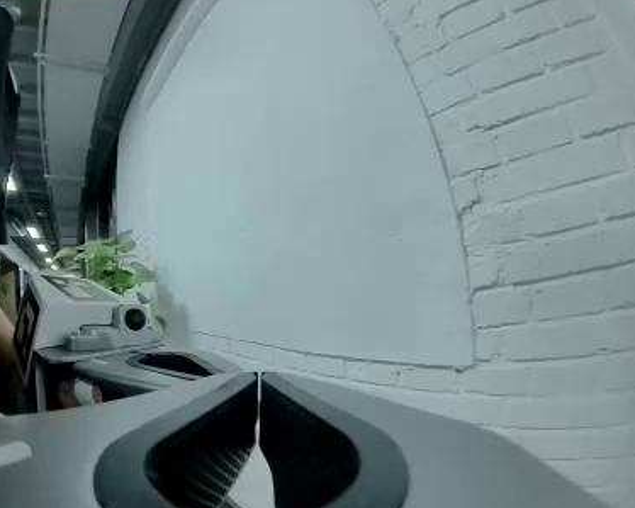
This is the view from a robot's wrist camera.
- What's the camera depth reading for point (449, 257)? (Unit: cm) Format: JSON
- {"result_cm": 42.8}
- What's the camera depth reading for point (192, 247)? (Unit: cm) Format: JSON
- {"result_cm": 98.4}
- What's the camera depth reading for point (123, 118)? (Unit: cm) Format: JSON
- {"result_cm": 204.7}
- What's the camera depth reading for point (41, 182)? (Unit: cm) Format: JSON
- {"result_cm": 233.0}
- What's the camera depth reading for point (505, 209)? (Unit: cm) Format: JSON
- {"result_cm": 37.1}
